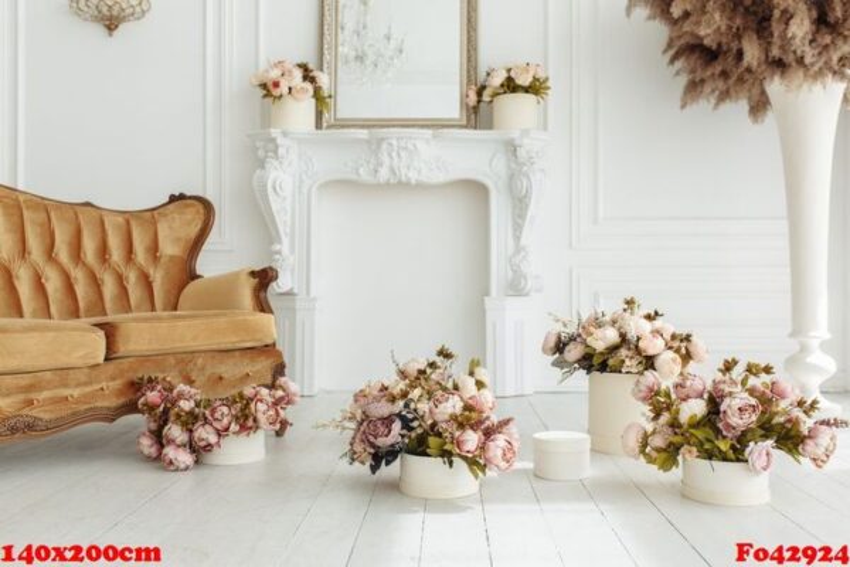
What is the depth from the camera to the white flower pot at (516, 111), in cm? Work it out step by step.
Edges: (491, 111), (540, 111)
Physical span across the line of sight ≈ 24.7 cm
Span in pixels = 540 − 491 = 49 px
Focal length ≈ 790 px
Depth = focal length × physical span / span in pixels = 790 × 24.7 / 49 = 398.2 cm
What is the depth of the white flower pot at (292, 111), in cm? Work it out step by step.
Edges: (269, 113), (316, 113)
Physical span across the line of sight ≈ 24.1 cm
Span in pixels = 316 − 269 = 47 px
Depth = focal length × physical span / span in pixels = 790 × 24.1 / 47 = 405.1 cm
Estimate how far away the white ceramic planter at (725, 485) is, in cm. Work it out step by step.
Edges: (680, 479), (769, 487)
Physical span across the line of sight ≈ 22.7 cm
Span in pixels = √((769 − 680)² + (487 − 479)²) = 89 px
Depth = focal length × physical span / span in pixels = 790 × 22.7 / 89 = 201.5 cm
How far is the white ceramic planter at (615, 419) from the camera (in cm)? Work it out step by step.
Edges: (615, 373), (615, 455)
Physical span across the line of sight ≈ 27.3 cm
Span in pixels = 455 − 373 = 82 px
Depth = focal length × physical span / span in pixels = 790 × 27.3 / 82 = 263.0 cm
